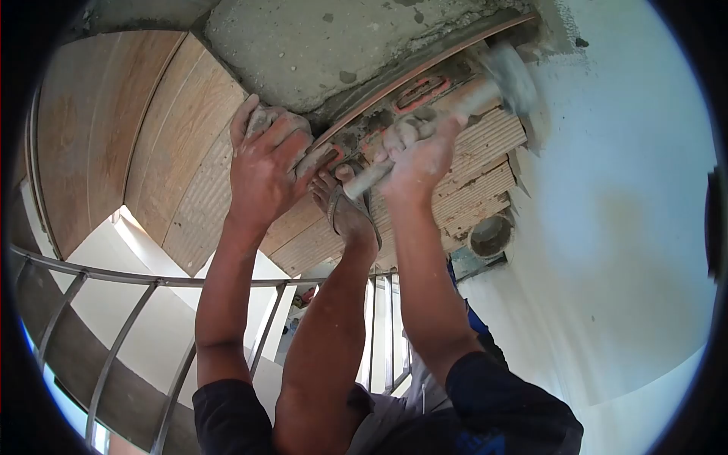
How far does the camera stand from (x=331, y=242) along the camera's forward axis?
601mm

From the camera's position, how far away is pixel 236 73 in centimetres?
21.0

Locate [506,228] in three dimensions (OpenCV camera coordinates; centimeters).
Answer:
(81.9, 1.6, 121.0)

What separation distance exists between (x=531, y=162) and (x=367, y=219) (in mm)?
441

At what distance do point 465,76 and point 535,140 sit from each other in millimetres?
200

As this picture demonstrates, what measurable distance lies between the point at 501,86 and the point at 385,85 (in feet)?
0.481

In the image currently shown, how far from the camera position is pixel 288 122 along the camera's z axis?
0.207m

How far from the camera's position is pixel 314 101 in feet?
0.788

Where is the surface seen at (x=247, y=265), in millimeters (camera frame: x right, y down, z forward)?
(-155, 52, 268)

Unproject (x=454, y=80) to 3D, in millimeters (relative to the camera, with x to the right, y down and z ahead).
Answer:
(158, -264, 344)

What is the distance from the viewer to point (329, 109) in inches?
10.31

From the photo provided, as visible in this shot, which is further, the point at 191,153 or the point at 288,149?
the point at 191,153

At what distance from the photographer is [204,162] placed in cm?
25.7

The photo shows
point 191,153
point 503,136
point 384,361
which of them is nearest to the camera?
point 191,153

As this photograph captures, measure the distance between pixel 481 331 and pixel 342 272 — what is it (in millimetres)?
1206

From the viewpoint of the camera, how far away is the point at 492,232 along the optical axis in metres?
1.280

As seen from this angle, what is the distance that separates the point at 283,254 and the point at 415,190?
51.1cm

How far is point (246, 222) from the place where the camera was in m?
0.238

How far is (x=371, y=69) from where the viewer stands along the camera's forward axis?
220mm

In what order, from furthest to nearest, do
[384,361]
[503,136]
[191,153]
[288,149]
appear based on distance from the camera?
[384,361] → [503,136] → [191,153] → [288,149]

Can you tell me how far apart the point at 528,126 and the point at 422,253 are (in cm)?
37.3
